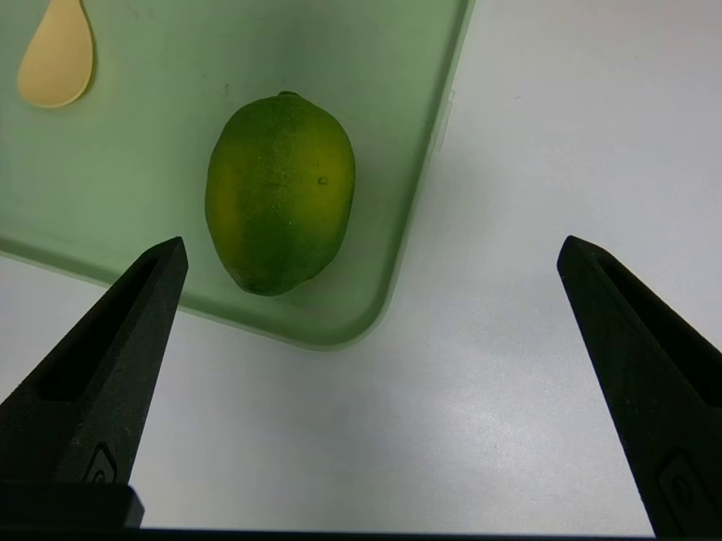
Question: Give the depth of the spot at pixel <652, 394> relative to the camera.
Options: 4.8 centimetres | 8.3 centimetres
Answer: 8.3 centimetres

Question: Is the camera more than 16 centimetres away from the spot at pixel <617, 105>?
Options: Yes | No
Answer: Yes

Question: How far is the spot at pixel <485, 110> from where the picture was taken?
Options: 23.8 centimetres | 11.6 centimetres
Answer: 23.8 centimetres

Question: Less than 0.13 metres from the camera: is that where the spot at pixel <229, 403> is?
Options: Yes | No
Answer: No

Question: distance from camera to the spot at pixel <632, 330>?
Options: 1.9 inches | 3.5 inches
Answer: 3.5 inches

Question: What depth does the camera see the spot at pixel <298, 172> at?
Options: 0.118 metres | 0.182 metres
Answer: 0.182 metres

